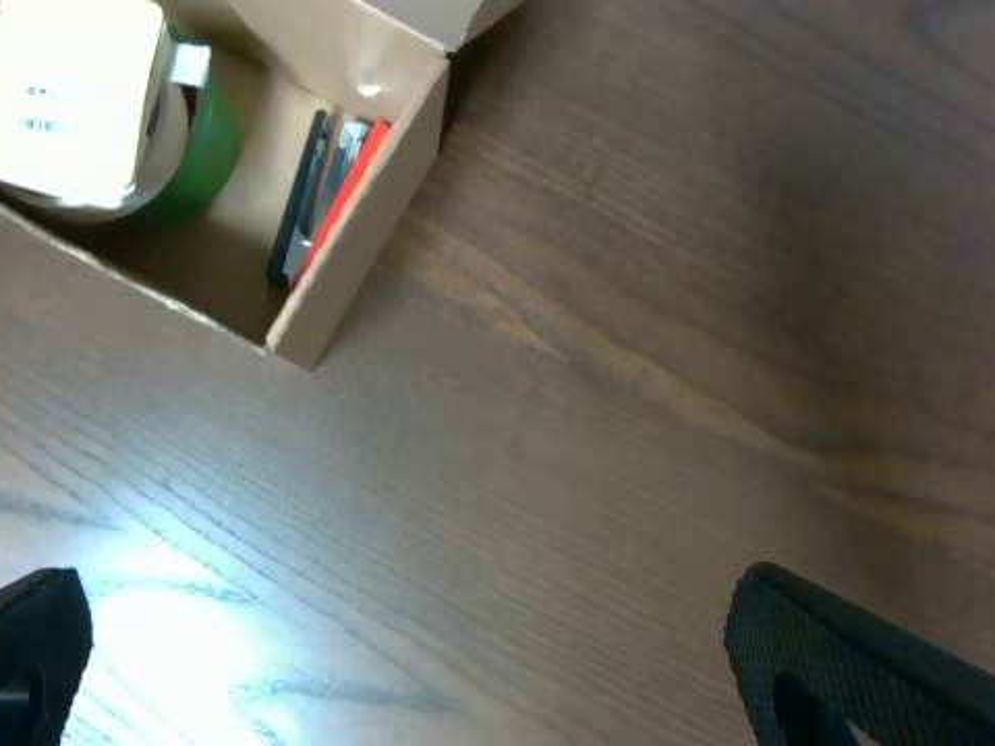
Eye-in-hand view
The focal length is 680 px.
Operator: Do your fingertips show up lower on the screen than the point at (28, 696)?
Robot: no
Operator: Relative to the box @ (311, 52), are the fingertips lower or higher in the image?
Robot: lower
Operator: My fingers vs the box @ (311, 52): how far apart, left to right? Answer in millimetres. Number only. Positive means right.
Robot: -44
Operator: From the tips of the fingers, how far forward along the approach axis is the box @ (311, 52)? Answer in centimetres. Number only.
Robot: 26.9
